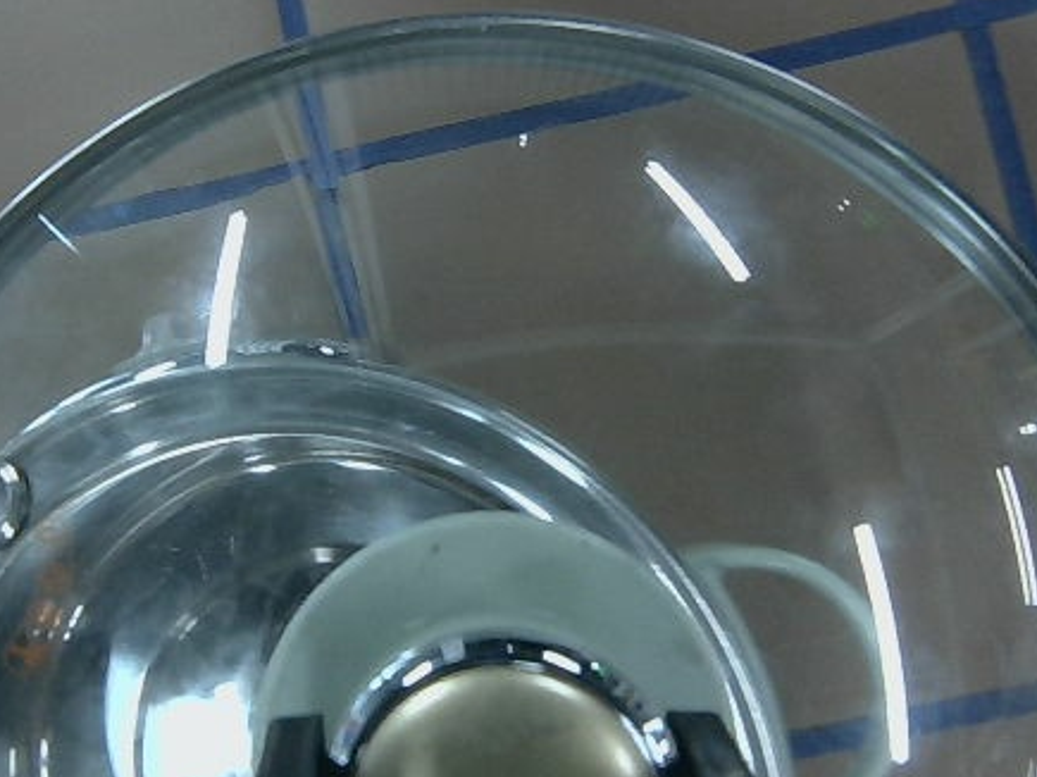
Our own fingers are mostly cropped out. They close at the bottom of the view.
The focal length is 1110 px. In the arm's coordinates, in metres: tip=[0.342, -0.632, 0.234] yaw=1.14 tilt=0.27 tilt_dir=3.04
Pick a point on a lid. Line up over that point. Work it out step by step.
Lid: pixel (392, 282)
Where the gripper would land: (491, 775)
Offset right in the image ≈ -0.038 m
Offset up in the image ≈ 0.126 m
Image right, in the arm's axes = (cos(yaw), sin(yaw)) = (cos(1.14), sin(1.14)) = (0.418, 0.909)
Image up, in the arm's axes = (-sin(yaw), cos(yaw)) = (-0.909, 0.418)
Move = offset right · image right + offset up · image up = -0.038 · (0.418, 0.909) + 0.126 · (-0.909, 0.418) = (-0.130, 0.018) m
Target = tip + move = (0.342, -0.632) + (-0.130, 0.018) = (0.212, -0.614) m
Length of the move = √((-0.130)² + 0.018²) = 0.131 m
Lined up before the move (within 0.02 m)? 0.131 ≥ 0.02, so no
